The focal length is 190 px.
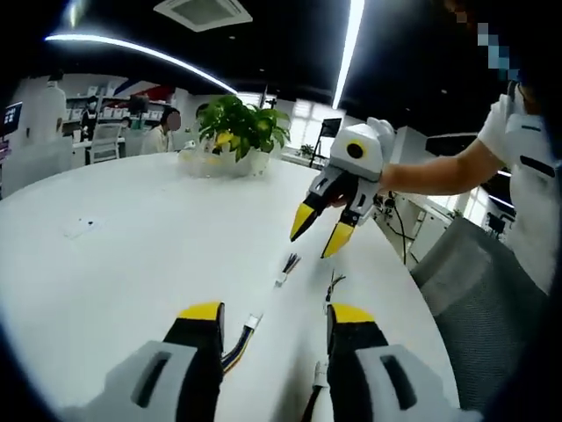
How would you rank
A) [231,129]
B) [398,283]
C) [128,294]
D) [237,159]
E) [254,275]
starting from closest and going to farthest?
[128,294] < [254,275] < [398,283] < [231,129] < [237,159]

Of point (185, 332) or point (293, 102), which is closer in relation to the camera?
point (185, 332)

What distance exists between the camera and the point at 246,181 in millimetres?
654

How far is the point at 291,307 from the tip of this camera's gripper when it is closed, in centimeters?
8.1

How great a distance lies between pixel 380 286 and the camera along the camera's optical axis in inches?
9.89

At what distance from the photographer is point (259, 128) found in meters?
0.609

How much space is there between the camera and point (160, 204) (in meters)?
0.331

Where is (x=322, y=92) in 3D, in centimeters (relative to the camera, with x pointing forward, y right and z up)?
(411.6, 121.6, 343.4)

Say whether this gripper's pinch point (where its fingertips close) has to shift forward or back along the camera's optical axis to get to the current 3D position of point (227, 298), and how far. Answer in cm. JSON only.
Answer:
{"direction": "forward", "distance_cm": 5.4}

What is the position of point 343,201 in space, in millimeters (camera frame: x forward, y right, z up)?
(271, 100, 25)

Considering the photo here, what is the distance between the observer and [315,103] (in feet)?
15.538

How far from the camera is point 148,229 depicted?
9.65 inches

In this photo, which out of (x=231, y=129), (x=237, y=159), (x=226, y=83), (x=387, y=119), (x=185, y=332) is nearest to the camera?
(x=185, y=332)

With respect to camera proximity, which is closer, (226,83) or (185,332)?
(185,332)

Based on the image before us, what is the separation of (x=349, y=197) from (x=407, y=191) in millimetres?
150

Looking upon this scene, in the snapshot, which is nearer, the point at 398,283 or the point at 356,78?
the point at 398,283

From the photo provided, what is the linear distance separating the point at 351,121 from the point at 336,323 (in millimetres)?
5994

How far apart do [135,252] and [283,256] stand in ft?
0.710

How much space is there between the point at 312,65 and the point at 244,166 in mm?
3749

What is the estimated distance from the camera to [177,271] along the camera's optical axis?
0.190 m

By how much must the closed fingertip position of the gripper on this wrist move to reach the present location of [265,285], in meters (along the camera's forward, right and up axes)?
(0.087, -0.013, -0.030)

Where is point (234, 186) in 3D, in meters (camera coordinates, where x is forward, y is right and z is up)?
(0.566, -0.137, 0.099)

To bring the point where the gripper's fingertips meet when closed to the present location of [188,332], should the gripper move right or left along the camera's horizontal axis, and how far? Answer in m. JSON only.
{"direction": "left", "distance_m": 0.040}

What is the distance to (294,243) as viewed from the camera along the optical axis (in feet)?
1.064

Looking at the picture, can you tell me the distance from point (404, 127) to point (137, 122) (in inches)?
258.90

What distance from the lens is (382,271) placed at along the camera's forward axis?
0.968 feet

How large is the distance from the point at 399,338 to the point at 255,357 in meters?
0.173
